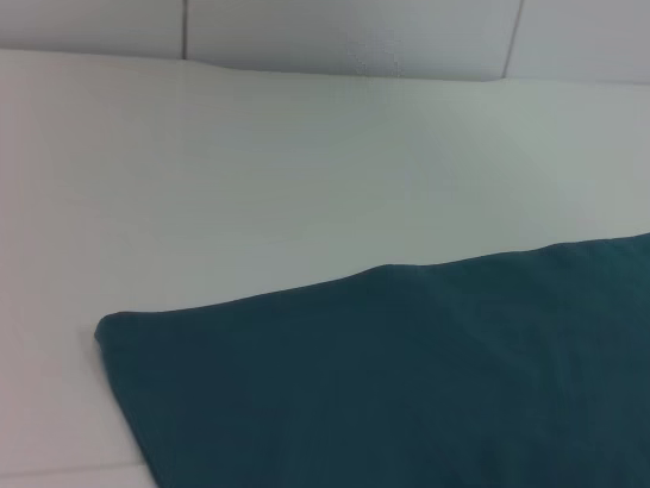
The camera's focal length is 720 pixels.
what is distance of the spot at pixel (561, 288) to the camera Close to 0.470 m.
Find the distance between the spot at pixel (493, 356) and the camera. I'd say 0.396 m.
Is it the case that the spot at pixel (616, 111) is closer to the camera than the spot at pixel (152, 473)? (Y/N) N.
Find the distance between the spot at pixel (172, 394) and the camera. About 0.337 m from the camera.
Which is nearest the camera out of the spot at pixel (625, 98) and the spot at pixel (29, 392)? Looks like the spot at pixel (29, 392).
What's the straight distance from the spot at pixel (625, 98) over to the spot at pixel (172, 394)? I get 0.743 m.
